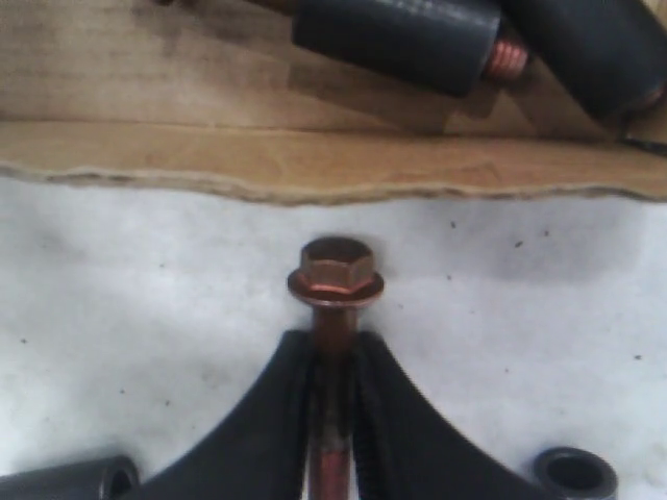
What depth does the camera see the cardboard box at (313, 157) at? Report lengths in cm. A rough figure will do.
9 cm
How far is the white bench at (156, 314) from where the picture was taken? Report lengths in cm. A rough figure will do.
12 cm
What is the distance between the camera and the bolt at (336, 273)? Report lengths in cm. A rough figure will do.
10 cm
